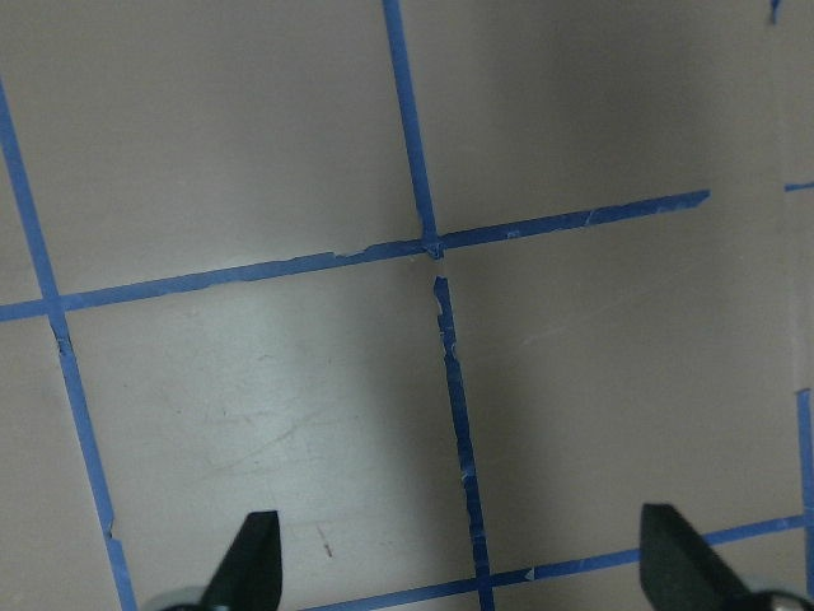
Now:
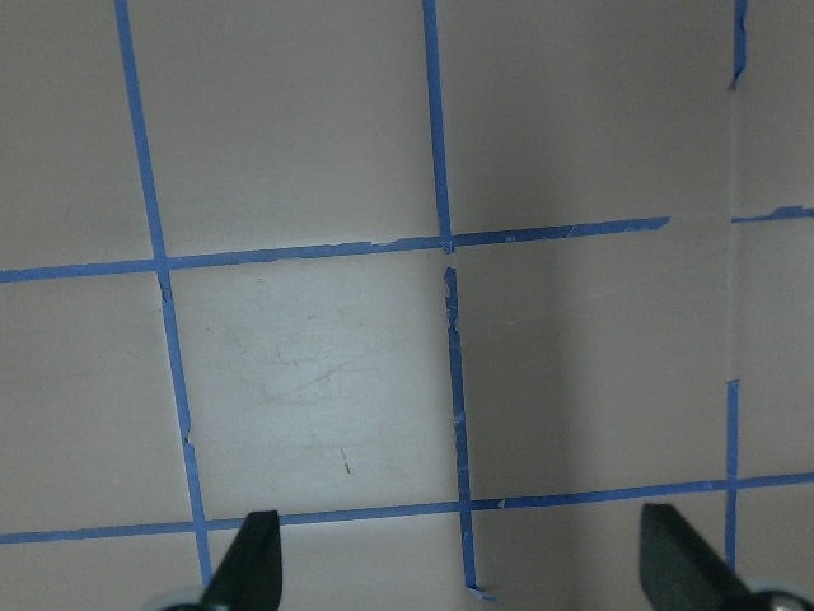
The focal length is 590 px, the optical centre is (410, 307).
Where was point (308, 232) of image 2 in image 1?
[249, 246]
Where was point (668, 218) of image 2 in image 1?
[708, 191]
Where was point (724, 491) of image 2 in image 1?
[802, 529]
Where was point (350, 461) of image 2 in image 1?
[330, 541]
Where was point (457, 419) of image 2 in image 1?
[465, 473]
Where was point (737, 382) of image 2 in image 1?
[807, 391]
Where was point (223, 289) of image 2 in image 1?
[141, 332]
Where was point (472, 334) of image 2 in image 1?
[475, 360]
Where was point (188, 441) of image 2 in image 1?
[113, 535]
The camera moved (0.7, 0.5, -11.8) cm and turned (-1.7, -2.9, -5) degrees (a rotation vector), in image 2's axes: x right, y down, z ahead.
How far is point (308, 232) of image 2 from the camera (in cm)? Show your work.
Same point in image 1: (249, 246)
Lens distortion: small
Without the rotation = (249, 246) rotated by (1.7, 2.9, 5) degrees = (287, 217)
Shift in x = 287 - 308 = -21 px
Pixels from centre = 287 - 410 = -123 px
Depth = (focal length * move right - pixels from centre * move ahead) / shift = (590 * 0.7 - (-123) * (-11.8)) / (-21) = (413 - 1451.4) / (-21) = -1038.4 / (-21) = 49.4 cm
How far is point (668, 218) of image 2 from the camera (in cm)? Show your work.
Same point in image 1: (708, 191)
Lens distortion: small
Without the rotation = (708, 191) rotated by (1.7, 2.9, 5) degrees = (759, 198)
Shift in x = 759 - 668 = 91 px
Pixels from centre = 759 - 410 = 349 px
Depth = (focal length * move right - pixels from centre * move ahead) / shift = (590 * 0.7 - 349 * (-11.8)) / 91 = (413 - (-4118.2)) / 91 = 4531.2 / 91 = 49.8 cm
